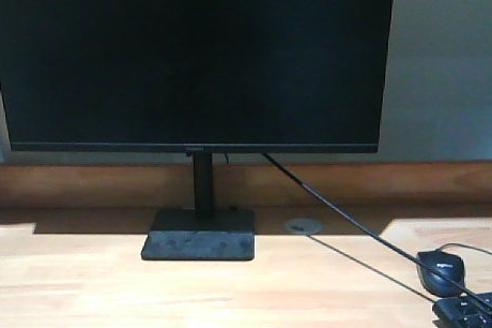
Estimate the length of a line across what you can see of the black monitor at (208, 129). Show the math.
Real size ≈ 53.4 cm
Edges: (8, 129), (379, 129)
Apparent size = 379 - 8 = 371 px
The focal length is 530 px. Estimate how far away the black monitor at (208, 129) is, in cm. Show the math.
Depth = focal length · real size / apparent size = 530 · 53.4 / 371 = 76.3 cm
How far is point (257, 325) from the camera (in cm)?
66.3
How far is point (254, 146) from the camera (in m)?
0.784
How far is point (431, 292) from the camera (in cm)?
73.3
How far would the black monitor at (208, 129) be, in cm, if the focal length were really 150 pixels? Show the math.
Depth = focal length · real size / apparent size = 150 · 53.4 / 371 = 21.6 cm
